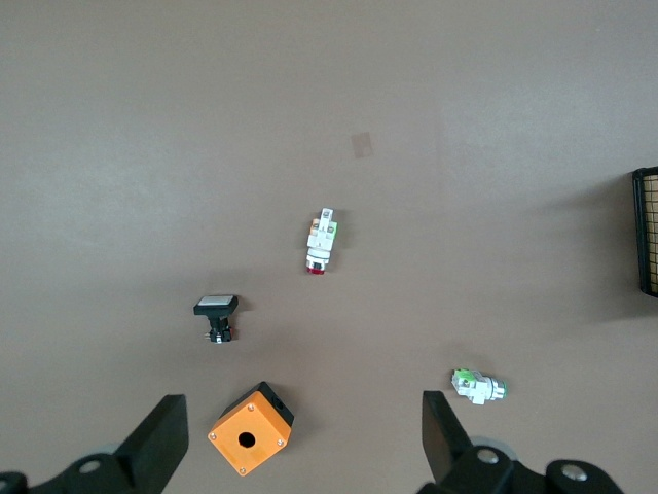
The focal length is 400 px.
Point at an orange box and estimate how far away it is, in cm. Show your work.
Location: (252, 429)
Opposite edges: (223, 454), (283, 405)
Size in pixels = √((283 − 223)² + (454 − 405)²) = 77 px
Physical size ≈ 9.6 cm
Depth = focal length × physical size ÷ size in pixels = 400 × 9.6 ÷ 77 = 49.9 cm
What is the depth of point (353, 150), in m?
0.51
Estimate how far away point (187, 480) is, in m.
0.58
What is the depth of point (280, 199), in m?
0.52
